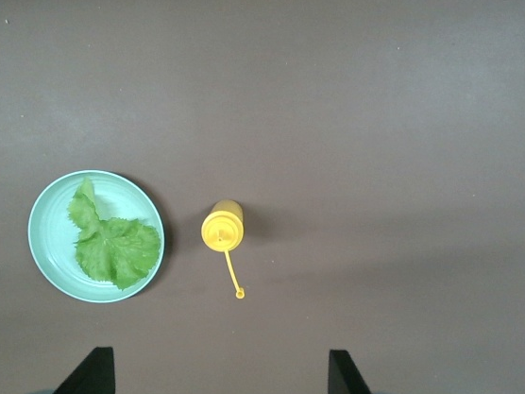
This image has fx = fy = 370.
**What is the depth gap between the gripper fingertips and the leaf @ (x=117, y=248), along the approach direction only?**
Around 38.1 centimeters to go.

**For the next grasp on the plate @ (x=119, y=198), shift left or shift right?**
left

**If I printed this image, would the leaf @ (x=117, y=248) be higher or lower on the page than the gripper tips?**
In the image, the leaf @ (x=117, y=248) appears higher than the gripper tips.

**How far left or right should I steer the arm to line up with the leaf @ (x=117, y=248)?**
It's 18.1 centimeters to the left.

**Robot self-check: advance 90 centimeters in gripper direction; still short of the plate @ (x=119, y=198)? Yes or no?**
No.

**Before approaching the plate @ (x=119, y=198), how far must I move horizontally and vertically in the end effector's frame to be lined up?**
The gripper should go 17.7 centimeters to the left and 5.3 centimeters up.

